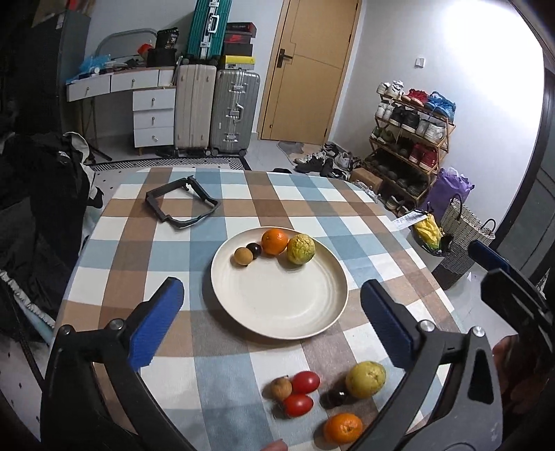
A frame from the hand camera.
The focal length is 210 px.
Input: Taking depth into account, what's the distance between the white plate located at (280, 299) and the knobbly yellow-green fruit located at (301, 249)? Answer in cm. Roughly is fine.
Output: They're about 8 cm apart.
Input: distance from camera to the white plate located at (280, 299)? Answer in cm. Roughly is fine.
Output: 28 cm or so.
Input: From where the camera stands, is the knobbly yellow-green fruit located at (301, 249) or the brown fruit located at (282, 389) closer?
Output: the brown fruit
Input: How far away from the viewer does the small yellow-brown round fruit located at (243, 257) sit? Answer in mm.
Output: The depth is 304 mm.
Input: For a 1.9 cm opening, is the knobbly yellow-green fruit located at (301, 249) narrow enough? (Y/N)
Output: N
